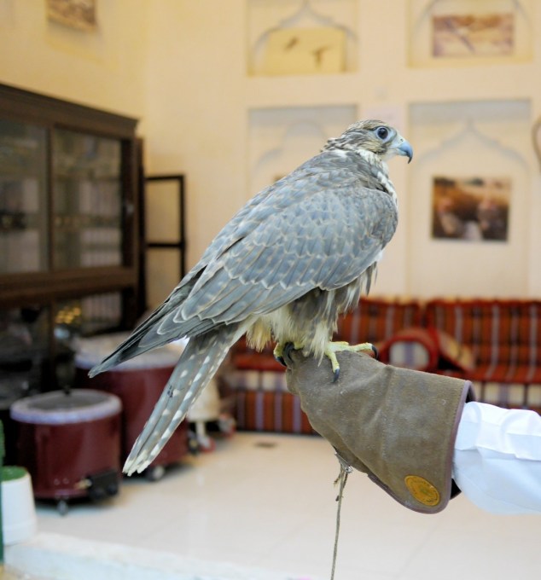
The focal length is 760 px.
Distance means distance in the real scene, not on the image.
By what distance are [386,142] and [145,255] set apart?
4.02 metres

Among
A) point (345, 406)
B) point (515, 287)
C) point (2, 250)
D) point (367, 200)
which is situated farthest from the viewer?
point (515, 287)

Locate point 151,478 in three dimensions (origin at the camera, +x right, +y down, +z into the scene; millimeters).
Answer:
(-654, 1034, 4152)

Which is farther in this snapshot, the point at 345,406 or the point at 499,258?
the point at 499,258

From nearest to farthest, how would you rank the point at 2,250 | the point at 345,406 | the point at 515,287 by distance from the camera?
the point at 345,406
the point at 2,250
the point at 515,287

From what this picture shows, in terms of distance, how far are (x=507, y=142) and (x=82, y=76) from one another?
2999 millimetres

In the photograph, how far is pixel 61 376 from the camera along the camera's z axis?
15.0ft

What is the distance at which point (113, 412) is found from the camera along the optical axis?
382cm

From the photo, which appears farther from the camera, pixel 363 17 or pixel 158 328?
pixel 363 17

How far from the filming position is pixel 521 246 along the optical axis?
5.37 meters

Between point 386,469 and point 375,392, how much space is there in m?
0.14

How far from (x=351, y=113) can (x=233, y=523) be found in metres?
3.31

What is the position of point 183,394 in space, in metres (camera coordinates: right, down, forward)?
(-0.17, 0.21, 1.50)

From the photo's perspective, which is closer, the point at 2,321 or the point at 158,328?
the point at 158,328

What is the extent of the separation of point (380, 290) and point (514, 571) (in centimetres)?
280

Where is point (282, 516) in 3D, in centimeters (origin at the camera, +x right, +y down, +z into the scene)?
(6, 109, 364)

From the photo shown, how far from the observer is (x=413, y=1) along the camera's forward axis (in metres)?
5.43

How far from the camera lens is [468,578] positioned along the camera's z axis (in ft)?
9.73

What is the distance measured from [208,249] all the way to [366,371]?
572 mm

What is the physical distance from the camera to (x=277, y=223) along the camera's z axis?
1781 mm

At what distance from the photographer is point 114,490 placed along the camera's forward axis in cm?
374

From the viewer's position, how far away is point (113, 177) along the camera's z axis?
5023 millimetres

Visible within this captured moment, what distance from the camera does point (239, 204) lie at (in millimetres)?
5879
